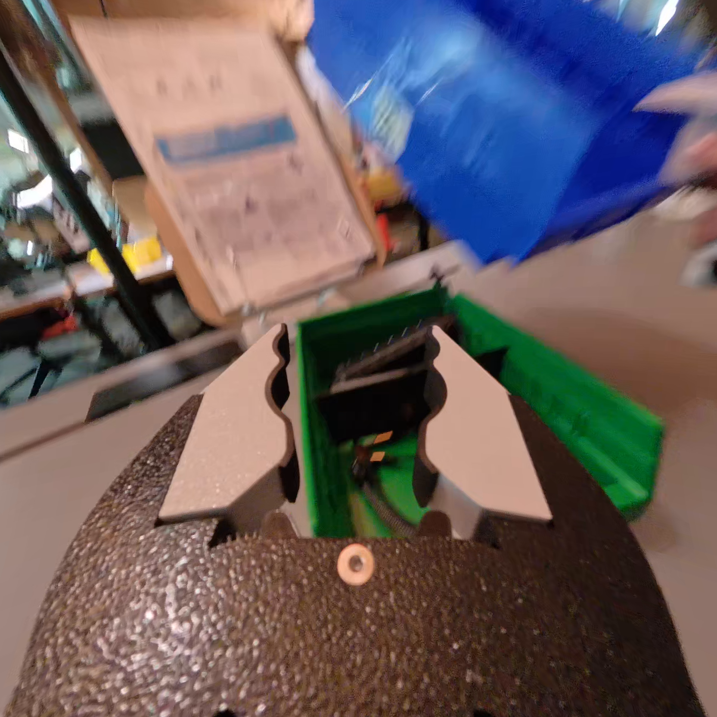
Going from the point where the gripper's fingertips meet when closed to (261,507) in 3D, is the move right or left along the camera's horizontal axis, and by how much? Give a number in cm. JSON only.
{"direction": "left", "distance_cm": 2.2}

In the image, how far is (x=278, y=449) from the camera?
0.075m

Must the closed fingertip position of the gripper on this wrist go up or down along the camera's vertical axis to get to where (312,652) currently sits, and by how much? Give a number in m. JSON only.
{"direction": "down", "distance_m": 0.055}

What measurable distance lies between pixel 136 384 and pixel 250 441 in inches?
22.73

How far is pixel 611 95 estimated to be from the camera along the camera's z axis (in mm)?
259

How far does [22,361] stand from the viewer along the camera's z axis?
262.4 cm

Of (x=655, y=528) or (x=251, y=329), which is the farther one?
(x=251, y=329)

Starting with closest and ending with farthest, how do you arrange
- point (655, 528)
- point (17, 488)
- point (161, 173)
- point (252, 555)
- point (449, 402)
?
point (252, 555) < point (449, 402) < point (655, 528) < point (17, 488) < point (161, 173)

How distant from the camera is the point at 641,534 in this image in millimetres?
218

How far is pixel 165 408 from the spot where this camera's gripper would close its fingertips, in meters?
0.425

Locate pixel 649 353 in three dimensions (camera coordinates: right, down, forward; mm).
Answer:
(360, -7, 373)

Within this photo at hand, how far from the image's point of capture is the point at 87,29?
0.418 metres

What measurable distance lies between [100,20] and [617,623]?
266.82 inches

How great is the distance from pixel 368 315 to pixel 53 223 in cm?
254.1

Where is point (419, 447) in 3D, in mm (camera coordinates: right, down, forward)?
(15, 22, 75)

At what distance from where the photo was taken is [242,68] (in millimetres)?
489

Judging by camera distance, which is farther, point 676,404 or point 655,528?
point 676,404

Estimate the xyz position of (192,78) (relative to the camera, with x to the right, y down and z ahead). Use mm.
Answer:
(-254, -428, 459)

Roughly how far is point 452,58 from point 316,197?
38.6 cm

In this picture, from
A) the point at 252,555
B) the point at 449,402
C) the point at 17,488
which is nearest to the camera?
the point at 252,555

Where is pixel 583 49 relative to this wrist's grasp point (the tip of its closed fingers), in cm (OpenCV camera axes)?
(19.6, -25.5, 11.0)

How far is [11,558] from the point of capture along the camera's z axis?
28.9cm

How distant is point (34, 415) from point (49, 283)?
147.1 centimetres

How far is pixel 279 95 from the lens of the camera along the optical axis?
1.647 ft

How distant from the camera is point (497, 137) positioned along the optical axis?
0.533 ft

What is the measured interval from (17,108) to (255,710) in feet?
3.058

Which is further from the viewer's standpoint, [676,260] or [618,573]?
[676,260]
